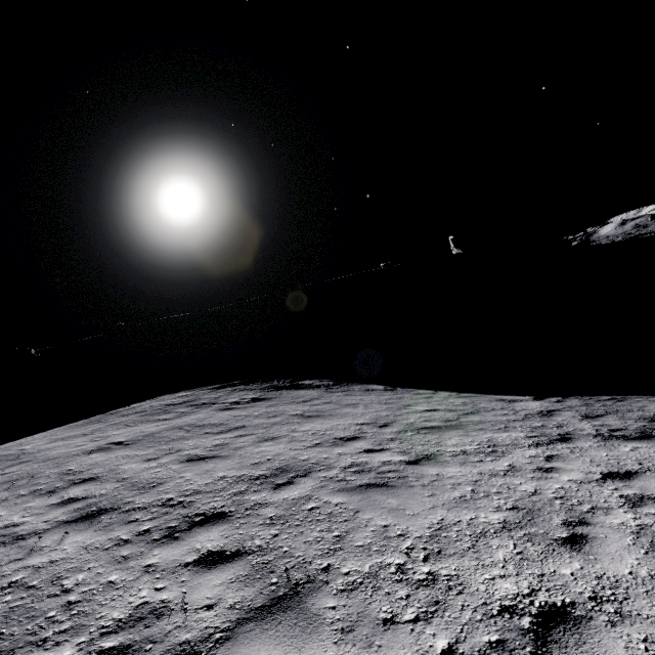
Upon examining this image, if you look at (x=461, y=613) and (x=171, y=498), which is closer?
(x=461, y=613)

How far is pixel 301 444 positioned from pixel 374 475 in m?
2.65

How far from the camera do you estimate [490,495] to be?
4.79 m

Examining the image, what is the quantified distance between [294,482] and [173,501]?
2.04 m

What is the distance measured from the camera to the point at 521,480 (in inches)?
205

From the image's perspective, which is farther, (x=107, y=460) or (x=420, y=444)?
(x=107, y=460)

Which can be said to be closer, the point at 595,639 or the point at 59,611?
the point at 595,639

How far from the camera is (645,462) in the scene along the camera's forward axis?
5496mm

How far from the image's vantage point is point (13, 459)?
9.93 m

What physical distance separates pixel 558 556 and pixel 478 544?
75 cm

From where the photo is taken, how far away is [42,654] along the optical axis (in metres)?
2.77

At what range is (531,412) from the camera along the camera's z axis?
9516 millimetres

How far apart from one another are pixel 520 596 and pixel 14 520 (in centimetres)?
756

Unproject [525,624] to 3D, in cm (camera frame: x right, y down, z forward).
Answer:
(156, 234, 258)

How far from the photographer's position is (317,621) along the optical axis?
9.23 ft

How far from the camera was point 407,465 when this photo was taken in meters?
6.29

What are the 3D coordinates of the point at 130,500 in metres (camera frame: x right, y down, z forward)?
(-3.48, 3.07, 5.79)

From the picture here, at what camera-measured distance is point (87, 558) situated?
13.5ft

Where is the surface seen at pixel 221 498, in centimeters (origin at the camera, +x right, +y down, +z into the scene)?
(-176, 284, 543)

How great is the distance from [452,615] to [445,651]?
0.36m

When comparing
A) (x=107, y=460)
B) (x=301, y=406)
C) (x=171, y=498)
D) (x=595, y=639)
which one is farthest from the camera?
(x=301, y=406)

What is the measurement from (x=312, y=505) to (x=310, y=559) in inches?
49.9

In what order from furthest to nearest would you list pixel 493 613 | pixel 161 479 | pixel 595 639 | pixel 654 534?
pixel 161 479
pixel 654 534
pixel 493 613
pixel 595 639
